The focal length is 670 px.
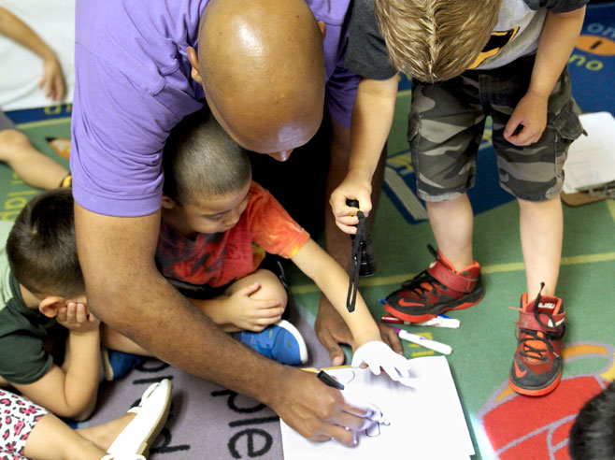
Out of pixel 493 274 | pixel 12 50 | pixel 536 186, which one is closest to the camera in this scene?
pixel 536 186

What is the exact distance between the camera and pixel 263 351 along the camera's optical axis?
4.20 ft

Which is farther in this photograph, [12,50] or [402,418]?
[12,50]

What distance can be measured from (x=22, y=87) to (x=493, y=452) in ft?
5.25

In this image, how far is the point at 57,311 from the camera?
1.17 m

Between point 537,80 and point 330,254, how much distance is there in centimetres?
51

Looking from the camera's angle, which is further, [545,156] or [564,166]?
[564,166]

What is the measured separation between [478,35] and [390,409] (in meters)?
0.63

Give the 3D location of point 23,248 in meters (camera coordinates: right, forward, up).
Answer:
(-0.47, 1.11, -0.03)

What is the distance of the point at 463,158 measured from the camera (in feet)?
3.99

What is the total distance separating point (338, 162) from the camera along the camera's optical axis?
1300 millimetres

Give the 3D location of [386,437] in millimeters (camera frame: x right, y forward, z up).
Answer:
(131, 1106, -343)

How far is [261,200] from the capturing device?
1208 millimetres

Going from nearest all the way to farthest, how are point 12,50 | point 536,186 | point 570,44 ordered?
point 570,44, point 536,186, point 12,50

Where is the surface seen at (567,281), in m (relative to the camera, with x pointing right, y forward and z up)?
(0.53, 1.35, -0.11)

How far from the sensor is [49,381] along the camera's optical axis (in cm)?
118

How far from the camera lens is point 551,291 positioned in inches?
49.2

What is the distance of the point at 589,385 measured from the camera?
1.19 metres

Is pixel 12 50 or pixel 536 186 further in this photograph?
pixel 12 50

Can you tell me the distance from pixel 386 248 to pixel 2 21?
1261mm

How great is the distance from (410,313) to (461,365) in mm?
143

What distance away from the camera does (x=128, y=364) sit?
1273 mm

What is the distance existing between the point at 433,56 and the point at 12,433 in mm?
898
